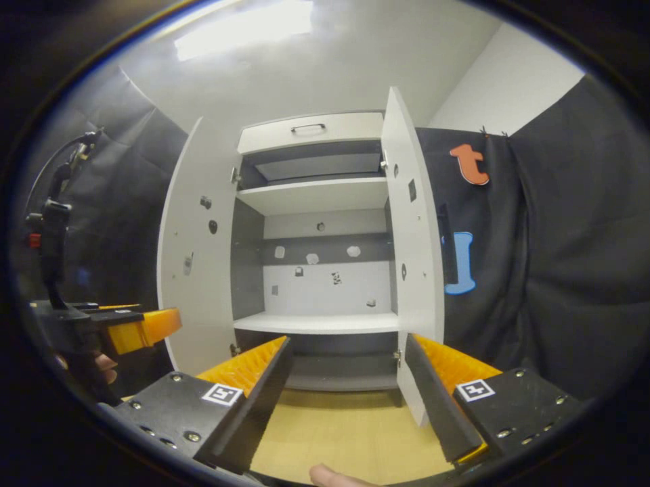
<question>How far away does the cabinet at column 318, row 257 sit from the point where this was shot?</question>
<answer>About 83.6 cm</answer>
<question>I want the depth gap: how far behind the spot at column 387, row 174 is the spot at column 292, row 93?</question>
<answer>About 93.5 cm</answer>
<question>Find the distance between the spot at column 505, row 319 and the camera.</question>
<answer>About 68.5 cm</answer>
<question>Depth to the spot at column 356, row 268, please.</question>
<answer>About 81.1 cm</answer>
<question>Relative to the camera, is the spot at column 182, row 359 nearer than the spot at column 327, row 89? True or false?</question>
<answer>True</answer>
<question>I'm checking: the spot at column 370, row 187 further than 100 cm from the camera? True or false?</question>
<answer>False</answer>
